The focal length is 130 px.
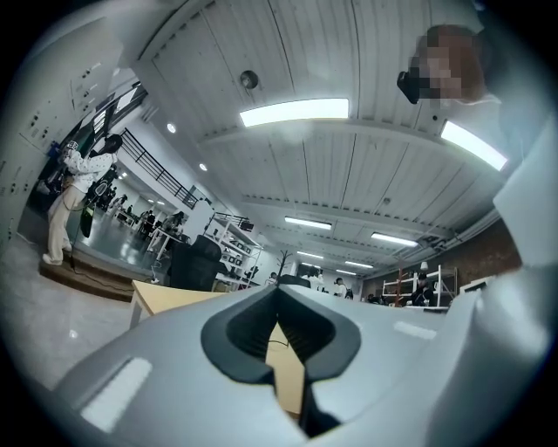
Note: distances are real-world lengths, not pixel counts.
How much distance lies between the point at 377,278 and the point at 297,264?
284.2 centimetres

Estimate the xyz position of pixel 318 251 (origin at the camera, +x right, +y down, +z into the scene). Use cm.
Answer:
(135.5, 94.7, 428.3)

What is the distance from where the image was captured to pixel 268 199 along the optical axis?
2.882 meters

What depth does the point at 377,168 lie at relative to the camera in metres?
1.390

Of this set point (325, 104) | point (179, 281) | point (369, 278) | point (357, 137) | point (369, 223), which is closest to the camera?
point (179, 281)

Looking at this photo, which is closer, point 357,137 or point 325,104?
point 325,104

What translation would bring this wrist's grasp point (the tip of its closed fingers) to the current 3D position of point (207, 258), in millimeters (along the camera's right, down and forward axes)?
(-525, 202, 767)

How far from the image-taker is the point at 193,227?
5776mm

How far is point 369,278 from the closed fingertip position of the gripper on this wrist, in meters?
5.185

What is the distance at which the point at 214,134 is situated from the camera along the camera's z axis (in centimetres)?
165.6

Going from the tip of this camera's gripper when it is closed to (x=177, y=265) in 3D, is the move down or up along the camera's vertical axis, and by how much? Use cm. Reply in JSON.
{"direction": "down", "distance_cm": 19.8}

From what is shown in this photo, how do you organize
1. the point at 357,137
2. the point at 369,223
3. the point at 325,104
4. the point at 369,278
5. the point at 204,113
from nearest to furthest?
the point at 325,104
the point at 357,137
the point at 204,113
the point at 369,223
the point at 369,278

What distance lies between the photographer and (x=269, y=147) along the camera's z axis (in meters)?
1.672

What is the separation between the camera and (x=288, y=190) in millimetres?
2427

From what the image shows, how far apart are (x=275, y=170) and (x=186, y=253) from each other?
1.779 metres

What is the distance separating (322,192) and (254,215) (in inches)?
85.49

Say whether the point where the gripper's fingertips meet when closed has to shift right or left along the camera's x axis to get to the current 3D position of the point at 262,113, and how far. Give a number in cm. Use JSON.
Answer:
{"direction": "left", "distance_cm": 14.8}

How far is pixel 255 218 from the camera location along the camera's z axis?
3.815m

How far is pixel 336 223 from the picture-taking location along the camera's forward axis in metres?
2.888

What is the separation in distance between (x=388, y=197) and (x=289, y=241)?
3120 mm

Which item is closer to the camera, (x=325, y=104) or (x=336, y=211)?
(x=325, y=104)

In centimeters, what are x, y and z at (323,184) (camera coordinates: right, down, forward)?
(71.1, -62.3, 199.8)

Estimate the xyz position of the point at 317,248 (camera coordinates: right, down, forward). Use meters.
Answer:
(1.301, 0.814, 4.218)

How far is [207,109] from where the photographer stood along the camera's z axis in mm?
1302

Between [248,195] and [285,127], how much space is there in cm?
202.7

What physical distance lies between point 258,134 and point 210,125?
858mm

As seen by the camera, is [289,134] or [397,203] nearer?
[289,134]
